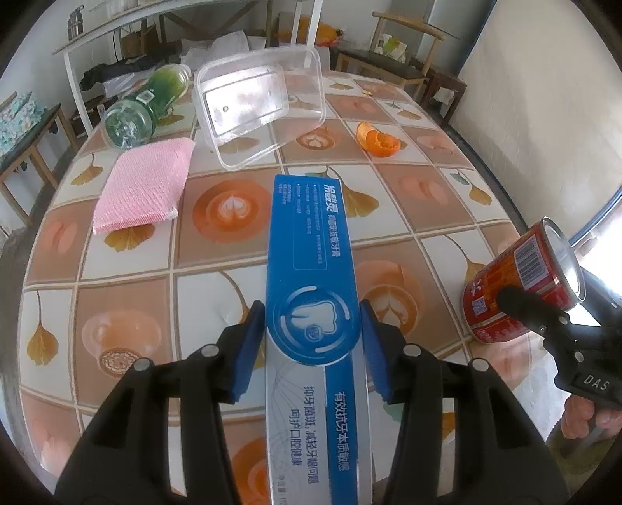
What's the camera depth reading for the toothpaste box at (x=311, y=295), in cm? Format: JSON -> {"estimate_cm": 11}
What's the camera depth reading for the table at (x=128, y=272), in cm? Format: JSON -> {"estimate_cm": 14}
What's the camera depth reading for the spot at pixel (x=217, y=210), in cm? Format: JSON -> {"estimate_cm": 18}
